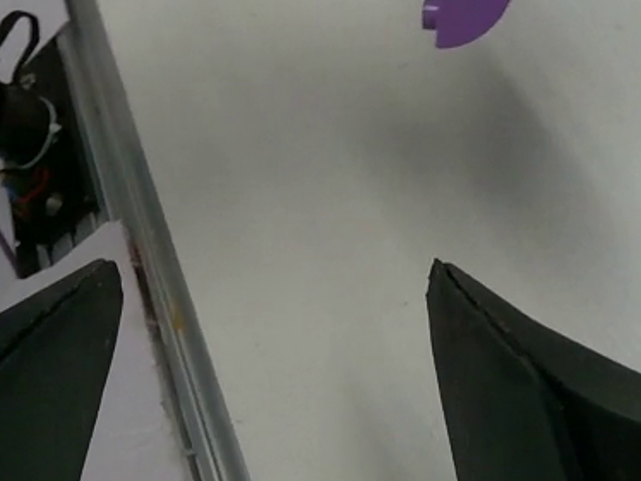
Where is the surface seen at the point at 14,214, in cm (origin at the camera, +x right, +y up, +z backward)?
(-27.3, 2.3, -58.9)

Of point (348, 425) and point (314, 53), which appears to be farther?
point (314, 53)

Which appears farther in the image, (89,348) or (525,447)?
(89,348)

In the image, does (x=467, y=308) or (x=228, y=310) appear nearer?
(x=467, y=308)

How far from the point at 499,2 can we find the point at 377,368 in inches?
9.42

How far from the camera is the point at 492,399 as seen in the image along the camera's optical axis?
0.344 feet

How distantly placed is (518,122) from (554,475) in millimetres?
299

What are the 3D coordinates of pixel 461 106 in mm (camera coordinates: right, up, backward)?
(79, 75, -376)

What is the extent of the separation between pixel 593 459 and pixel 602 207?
276 mm

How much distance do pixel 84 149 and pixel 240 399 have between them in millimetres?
273

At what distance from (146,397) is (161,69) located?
0.845ft

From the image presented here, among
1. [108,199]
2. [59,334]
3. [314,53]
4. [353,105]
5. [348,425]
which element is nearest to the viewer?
[59,334]

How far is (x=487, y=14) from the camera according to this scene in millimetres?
172

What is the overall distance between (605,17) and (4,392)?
1.119ft

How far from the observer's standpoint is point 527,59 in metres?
0.361

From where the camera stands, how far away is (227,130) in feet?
1.562

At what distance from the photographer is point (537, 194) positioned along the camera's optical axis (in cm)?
34.2

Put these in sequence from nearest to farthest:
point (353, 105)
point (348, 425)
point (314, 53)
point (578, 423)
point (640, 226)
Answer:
point (578, 423) < point (640, 226) < point (348, 425) < point (353, 105) < point (314, 53)

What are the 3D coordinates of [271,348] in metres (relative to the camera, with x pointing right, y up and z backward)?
(-0.030, -0.065, -0.413)

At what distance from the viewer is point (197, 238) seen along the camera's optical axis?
0.469 metres

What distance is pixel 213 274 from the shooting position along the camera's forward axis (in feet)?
1.486

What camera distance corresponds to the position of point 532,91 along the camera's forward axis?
1.164 feet

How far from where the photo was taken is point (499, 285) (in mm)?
343
